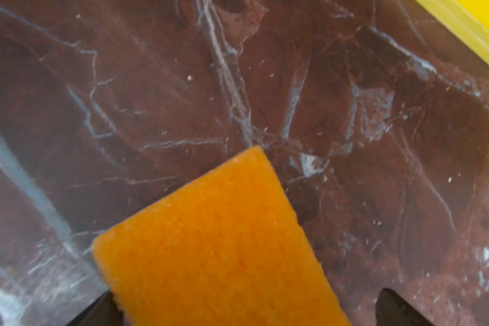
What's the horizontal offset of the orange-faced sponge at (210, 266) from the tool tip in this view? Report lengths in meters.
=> It comes to 0.013 m left.
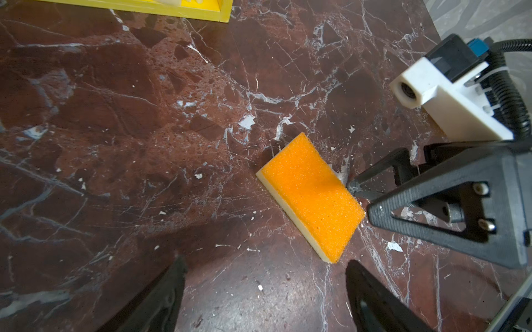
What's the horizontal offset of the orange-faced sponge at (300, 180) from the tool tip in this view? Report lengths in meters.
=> It comes to 0.039 m right.
